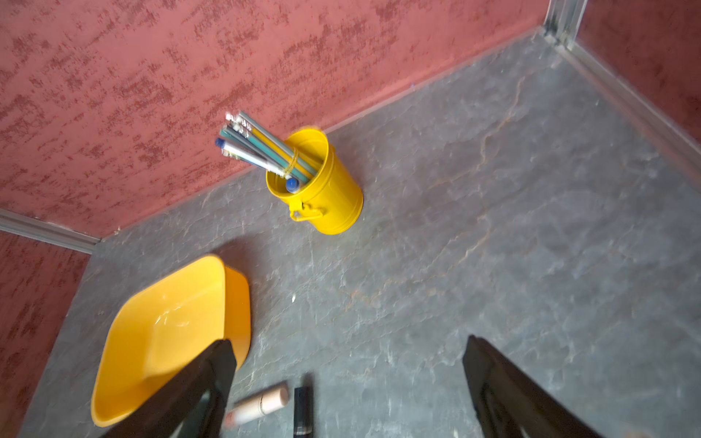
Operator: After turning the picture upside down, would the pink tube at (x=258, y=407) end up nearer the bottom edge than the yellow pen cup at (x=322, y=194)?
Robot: no
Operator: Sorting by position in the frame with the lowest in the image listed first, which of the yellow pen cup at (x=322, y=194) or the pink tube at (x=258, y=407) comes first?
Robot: the pink tube
